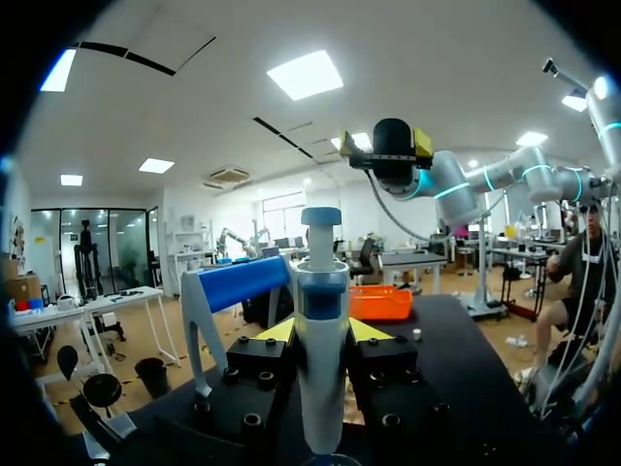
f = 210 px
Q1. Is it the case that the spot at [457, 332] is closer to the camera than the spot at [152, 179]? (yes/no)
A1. Yes.

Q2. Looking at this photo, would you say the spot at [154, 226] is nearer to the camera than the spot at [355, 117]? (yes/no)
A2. No.

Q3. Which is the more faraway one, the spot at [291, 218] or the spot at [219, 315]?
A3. The spot at [291, 218].

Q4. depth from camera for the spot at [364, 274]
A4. Roughly 3.14 meters.

